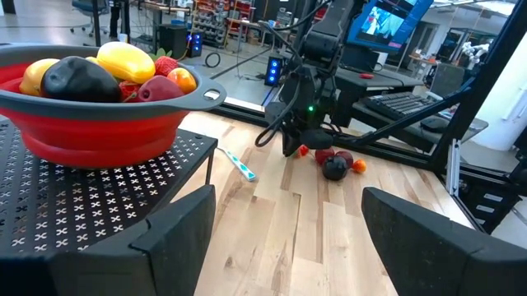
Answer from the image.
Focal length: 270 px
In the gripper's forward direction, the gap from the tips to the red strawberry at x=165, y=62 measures 8.3 inches.
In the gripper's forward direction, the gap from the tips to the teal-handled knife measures 11.7 inches.
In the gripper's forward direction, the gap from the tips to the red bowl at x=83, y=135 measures 3.5 inches.
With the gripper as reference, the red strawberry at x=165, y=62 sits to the left.
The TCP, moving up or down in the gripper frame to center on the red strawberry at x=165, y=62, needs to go 1.8 inches up.
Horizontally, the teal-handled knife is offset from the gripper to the left.
